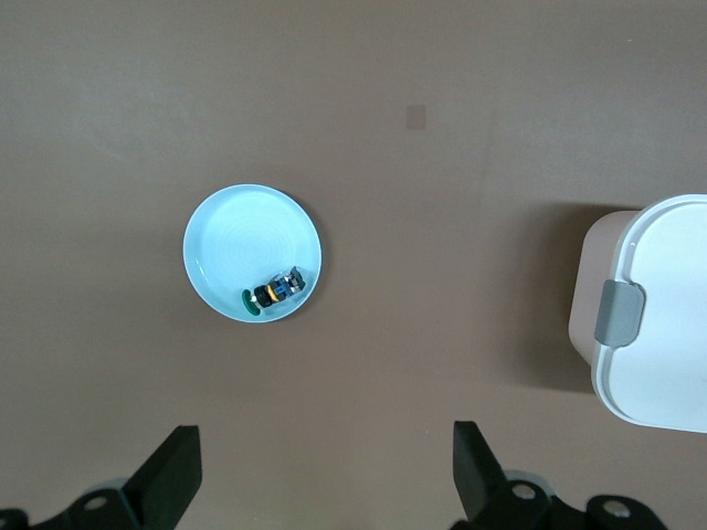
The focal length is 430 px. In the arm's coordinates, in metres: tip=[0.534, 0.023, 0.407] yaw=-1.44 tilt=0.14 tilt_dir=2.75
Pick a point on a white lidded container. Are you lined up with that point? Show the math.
White lidded container: at (664, 319)
Spot straight below the gripper: (370, 251)
Error right in the picture ≈ 0.293 m
Error up in the picture ≈ -0.045 m
Picture right, in the arm's axes = (cos(yaw), sin(yaw)) = (cos(-1.44), sin(-1.44)) = (0.130, -0.991)
Picture up, in the arm's axes = (-sin(yaw), cos(yaw)) = (0.991, 0.130)
Move = error right × picture right + error up × picture up = 0.293 × (0.130, -0.991) + (-0.045) × (0.991, 0.130) = (-0.007, -0.296) m
Goal = tip + move = (0.534, 0.023) + (-0.007, -0.296) = (0.527, -0.273) m
Distance to move = √((-0.007)² + (-0.296)²) = 0.296 m
Lined up (within 0.02 m)? 0.296 ≥ 0.02, so no
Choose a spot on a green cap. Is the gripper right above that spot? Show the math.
Green cap: at (275, 294)
Spot straight below the gripper: (370, 251)
Error right in the picture ≈ -0.121 m
Error up in the picture ≈ -0.048 m
Picture right, in the arm's axes = (cos(yaw), sin(yaw)) = (cos(-1.44), sin(-1.44)) = (0.130, -0.991)
Picture up, in the arm's axes = (-sin(yaw), cos(yaw)) = (0.991, 0.130)
Move = error right × picture right + error up × picture up = -0.121 × (0.130, -0.991) + (-0.048) × (0.991, 0.130) = (-0.063, 0.114) m
Goal = tip + move = (0.534, 0.023) + (-0.063, 0.114) = (0.471, 0.137) m
Distance to move = √((-0.063)² + 0.114²) = 0.130 m
Lined up (within 0.02 m)? 0.130 ≥ 0.02, so no
